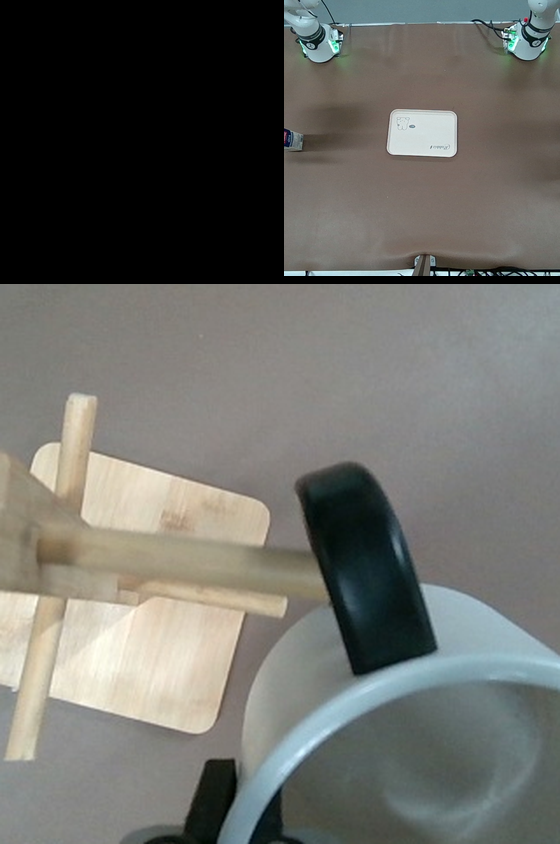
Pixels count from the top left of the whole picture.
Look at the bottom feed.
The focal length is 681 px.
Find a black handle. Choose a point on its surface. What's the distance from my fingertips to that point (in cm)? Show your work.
Where the fingertips would meet: pixel (239, 822), depth ≈ 16.4 cm
Black handle: pixel (364, 568), depth ≈ 11.9 cm
Ahead = object depth - fingertip depth = 11.9 - 16.4 = -4.5 cm
Right of the fingertips ≈ 2.5 cm
Down from the fingertips ≈ -6.2 cm
Straight-line distance = √(ahead² + right² + down²) = √((-4.5)² + 2.5² + (-6.2)²) = 8.1 cm
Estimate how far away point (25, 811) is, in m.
0.44
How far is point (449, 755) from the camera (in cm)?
19.9
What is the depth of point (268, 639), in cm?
46.4
